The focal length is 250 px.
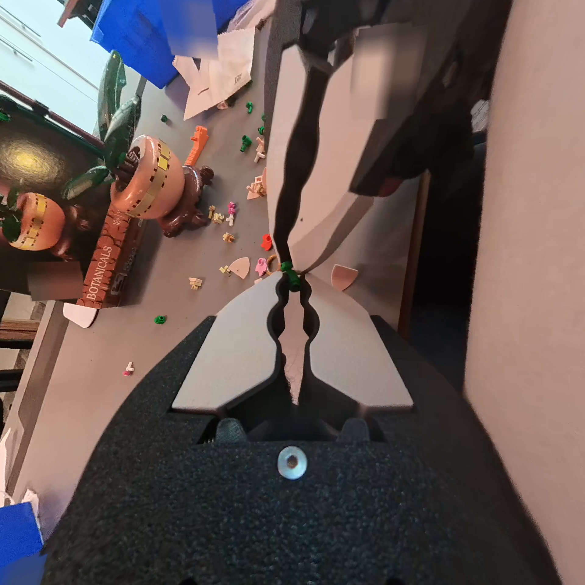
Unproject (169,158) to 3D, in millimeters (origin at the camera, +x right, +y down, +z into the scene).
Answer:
(-117, -127, 233)

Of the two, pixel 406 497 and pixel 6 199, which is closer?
pixel 406 497

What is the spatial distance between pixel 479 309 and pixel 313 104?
0.094 metres

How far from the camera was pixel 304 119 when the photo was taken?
0.099 metres

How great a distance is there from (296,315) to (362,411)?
0.118 meters

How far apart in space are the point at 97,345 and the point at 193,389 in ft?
1.292

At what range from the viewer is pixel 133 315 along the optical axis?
0.319m

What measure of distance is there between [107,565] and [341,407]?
5.2cm

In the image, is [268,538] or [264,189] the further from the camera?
[264,189]

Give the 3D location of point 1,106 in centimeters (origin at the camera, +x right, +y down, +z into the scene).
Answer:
(-20.1, -12.8, 16.9)

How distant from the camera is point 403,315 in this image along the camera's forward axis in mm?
140

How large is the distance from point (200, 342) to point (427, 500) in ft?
0.235

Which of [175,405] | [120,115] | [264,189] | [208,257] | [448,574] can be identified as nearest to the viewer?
[448,574]

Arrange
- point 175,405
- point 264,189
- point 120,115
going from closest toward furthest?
point 175,405, point 120,115, point 264,189

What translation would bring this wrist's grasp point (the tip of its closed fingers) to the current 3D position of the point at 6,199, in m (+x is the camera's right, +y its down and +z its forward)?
(-0.300, -0.089, 0.113)

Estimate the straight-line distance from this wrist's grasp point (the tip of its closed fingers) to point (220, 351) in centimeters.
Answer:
7.4

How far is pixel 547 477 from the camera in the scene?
0.041 m

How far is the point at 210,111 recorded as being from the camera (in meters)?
0.326

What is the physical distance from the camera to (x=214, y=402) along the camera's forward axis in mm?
65

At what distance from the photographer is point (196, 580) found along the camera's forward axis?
3.7cm

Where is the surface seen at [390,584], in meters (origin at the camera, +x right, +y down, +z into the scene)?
(0.015, 0.046, 0.039)

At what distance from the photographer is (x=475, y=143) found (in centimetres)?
13.5

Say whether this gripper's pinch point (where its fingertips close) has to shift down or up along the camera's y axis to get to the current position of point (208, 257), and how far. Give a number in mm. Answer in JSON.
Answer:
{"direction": "up", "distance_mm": 27}

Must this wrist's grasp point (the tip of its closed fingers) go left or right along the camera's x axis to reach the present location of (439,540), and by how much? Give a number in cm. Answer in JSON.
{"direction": "right", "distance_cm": 2.4}

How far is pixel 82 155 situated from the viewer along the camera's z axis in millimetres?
283

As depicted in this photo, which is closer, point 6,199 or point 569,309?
point 569,309

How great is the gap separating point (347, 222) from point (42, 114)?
9.93 inches
